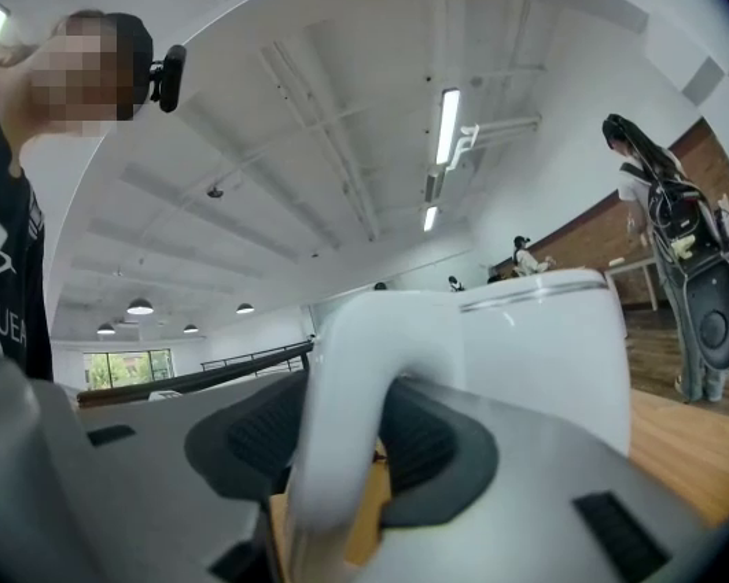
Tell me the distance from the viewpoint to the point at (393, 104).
2170 millimeters
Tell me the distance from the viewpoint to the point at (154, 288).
4737 millimeters
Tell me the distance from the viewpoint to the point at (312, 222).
4874 millimeters
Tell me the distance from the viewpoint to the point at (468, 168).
3043 millimeters
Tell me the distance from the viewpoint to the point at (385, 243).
6579 millimeters
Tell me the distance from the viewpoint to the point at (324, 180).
3501 millimeters
